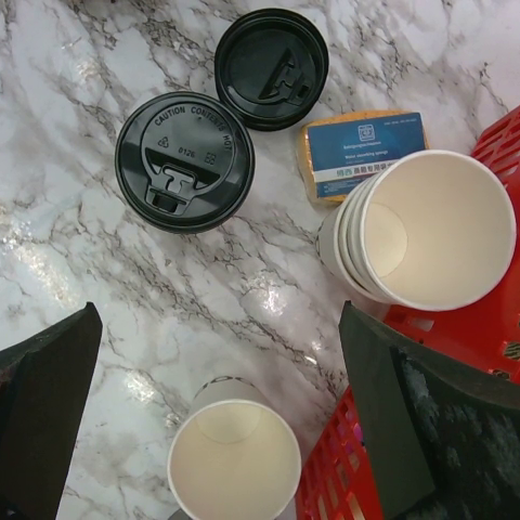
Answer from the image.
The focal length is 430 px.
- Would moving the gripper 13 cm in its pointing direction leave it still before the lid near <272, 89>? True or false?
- True.
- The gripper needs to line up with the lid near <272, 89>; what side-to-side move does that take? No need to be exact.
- About 4 cm to the right.
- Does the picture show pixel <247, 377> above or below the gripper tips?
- In the picture, pixel <247, 377> is below the gripper tips.
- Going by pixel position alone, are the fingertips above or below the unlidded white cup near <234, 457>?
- The fingertips appear above the unlidded white cup near <234, 457> in the 2D image.
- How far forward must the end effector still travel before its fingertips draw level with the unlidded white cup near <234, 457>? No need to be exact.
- 2 cm more.
